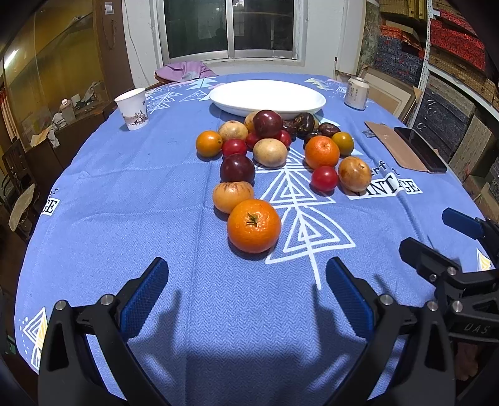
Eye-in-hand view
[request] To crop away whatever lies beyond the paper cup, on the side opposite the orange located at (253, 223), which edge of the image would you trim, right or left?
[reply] left
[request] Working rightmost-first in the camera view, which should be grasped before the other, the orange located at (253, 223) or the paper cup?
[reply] the orange
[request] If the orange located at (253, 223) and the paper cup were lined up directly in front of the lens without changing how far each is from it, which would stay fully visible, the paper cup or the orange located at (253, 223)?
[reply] the orange
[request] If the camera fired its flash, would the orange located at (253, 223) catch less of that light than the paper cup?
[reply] no
